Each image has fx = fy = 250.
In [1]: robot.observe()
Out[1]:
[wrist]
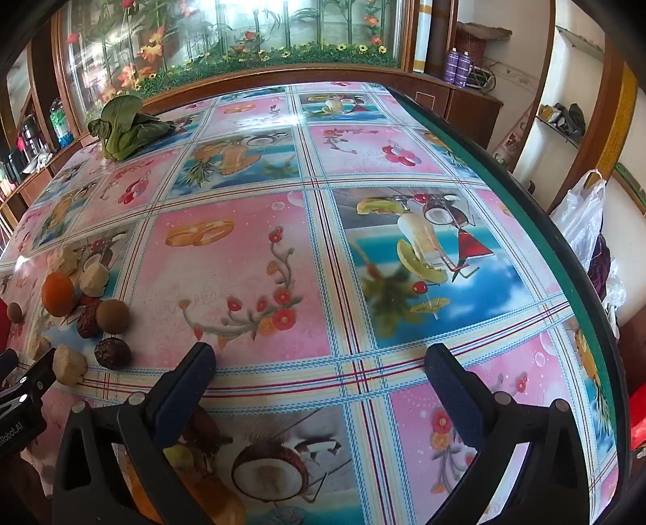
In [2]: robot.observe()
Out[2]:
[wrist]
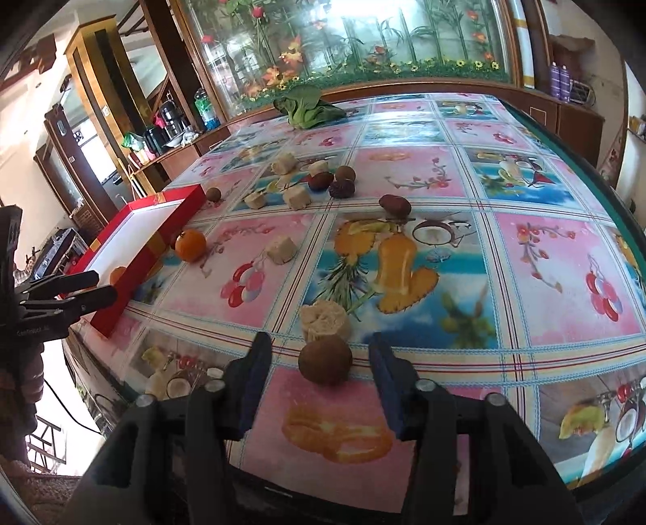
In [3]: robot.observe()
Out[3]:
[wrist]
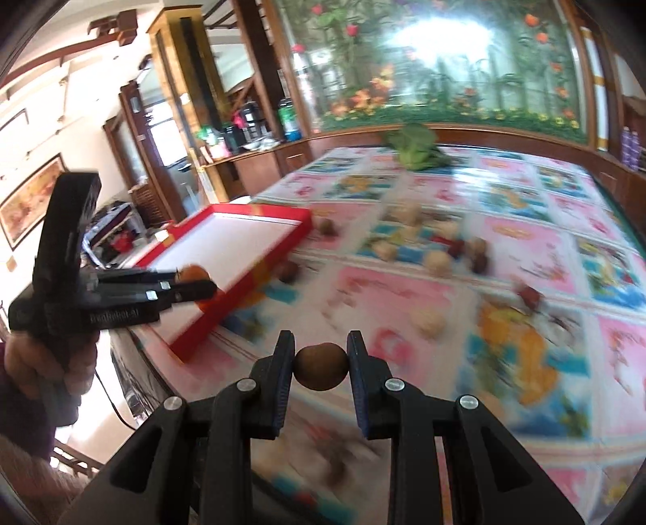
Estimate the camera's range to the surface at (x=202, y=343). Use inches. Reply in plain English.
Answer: The surface at (x=202, y=343) is at a depth of 9 in.
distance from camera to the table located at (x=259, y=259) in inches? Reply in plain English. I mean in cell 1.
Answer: Along the camera's viewing axis, the table located at (x=259, y=259) is 6 in out.
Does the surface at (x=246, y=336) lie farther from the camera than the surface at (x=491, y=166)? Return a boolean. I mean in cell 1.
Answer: false
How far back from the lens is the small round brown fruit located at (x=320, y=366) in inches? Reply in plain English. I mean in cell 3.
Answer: The estimated depth of the small round brown fruit located at (x=320, y=366) from the camera is 4 in.
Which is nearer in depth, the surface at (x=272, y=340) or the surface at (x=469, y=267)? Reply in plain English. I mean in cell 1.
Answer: Depth-wise, of the surface at (x=272, y=340) and the surface at (x=469, y=267), the nearer is the surface at (x=272, y=340).
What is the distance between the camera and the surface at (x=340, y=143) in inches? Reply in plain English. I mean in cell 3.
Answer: The surface at (x=340, y=143) appears at a camera distance of 54 in.
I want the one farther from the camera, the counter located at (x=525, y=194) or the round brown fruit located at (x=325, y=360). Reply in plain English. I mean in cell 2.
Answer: Between the counter located at (x=525, y=194) and the round brown fruit located at (x=325, y=360), the more distant from the lens is the counter.
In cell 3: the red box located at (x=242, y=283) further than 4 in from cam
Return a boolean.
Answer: true
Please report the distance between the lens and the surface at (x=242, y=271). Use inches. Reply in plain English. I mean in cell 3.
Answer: The camera is separated from the surface at (x=242, y=271) by 12 in.
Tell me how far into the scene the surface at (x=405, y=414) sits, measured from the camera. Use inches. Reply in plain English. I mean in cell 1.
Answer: The estimated depth of the surface at (x=405, y=414) from the camera is 4 in.
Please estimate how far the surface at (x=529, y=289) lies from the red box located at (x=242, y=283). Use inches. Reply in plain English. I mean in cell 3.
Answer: The vector from the surface at (x=529, y=289) to the red box located at (x=242, y=283) has a length of 11 in.
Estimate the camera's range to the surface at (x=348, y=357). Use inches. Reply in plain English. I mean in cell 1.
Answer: The scene depth at the surface at (x=348, y=357) is 4 in.
